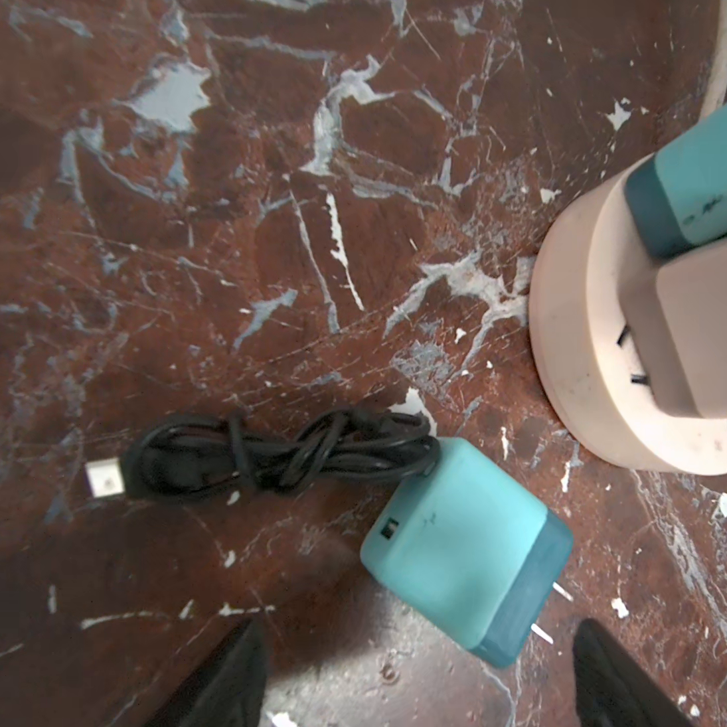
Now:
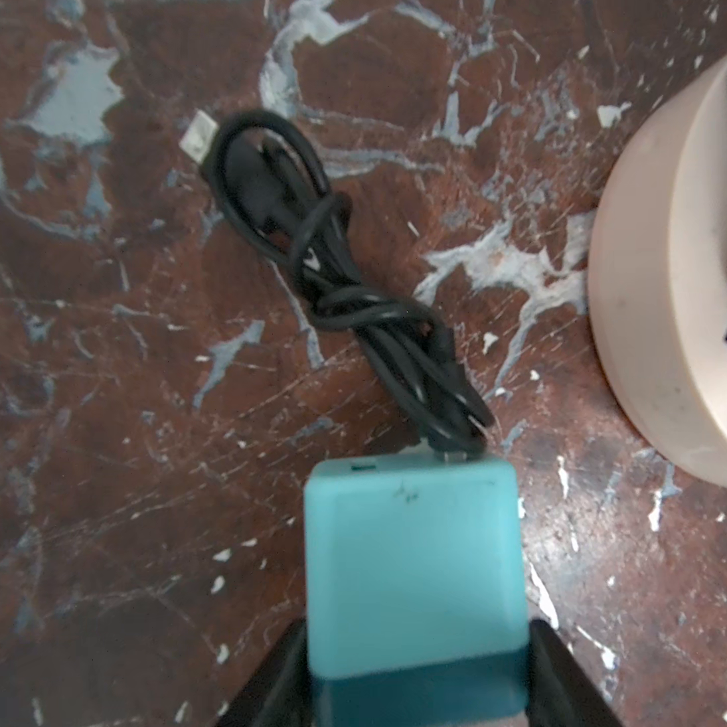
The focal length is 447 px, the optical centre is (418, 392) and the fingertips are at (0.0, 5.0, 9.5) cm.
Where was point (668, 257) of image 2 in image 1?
[585, 290]
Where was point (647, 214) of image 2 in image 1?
[570, 263]
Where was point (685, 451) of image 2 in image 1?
[587, 430]
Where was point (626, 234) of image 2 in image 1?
[556, 274]
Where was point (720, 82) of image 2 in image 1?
[617, 188]
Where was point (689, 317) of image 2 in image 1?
[597, 326]
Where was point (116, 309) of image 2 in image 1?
[180, 260]
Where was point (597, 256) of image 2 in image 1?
[535, 287]
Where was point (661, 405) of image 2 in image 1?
[575, 389]
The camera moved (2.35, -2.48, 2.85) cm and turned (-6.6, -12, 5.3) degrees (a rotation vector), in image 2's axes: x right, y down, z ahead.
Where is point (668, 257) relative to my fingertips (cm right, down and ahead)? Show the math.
Same point in image 1: (585, 290)
Lens distortion: small
Without the rotation = (585, 290) rotated by (6.6, 12, -5.3) degrees = (697, 197)
Shift in y = 197 - 257 = -60 px
Pixels from centre = 197 - 392 = -195 px
Depth = (focal length × move down - pixels from centre × move ahead) / shift = (447 × (-2.48) - (-195) × 2.85) / (-60) = (-1108.56 - (-555.75)) / (-60) = -552.81 / (-60) = 9.2 cm
Right of the camera ≈ 5.2 cm
Down from the camera ≈ -2.6 cm
Offset = (right, down, depth) - fingertips = (5.2, -2.6, 9.2) - (0.0, 5.0, 9.5) = (5.2, -7.6, -0.3) cm
Would closing now pinch that exact spot? no
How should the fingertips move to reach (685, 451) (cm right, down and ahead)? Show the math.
Same point in image 1: (587, 430)
Lens distortion: small
Without the rotation = (587, 430) rotated by (6.6, 12, -5.3) degrees = (705, 357)
Shift in y = 357 - 451 = -94 px
Pixels from centre = 357 - 392 = -35 px
Depth = (focal length × move down - pixels from centre × move ahead) / shift = (447 × (-2.48) - (-35) × 2.85) / (-94) = (-1108.56 - (-99.75)) / (-94) = -1008.81 / (-94) = 10.7 cm
Right of the camera = (x - centre x) × depth / focal length = (685 - 418) × 10.7 / 447 = 6.4 cm
Down from the camera = (y - centre y) × depth / focal length = (451 - 392) × 10.7 / 447 = 1.4 cm
Offset = (right, down, depth) - fingertips = (6.4, 1.4, 10.7) - (0.0, 5.0, 9.5) = (6.4, -3.6, 1.2) cm
Would closing now pinch that exact spot? no
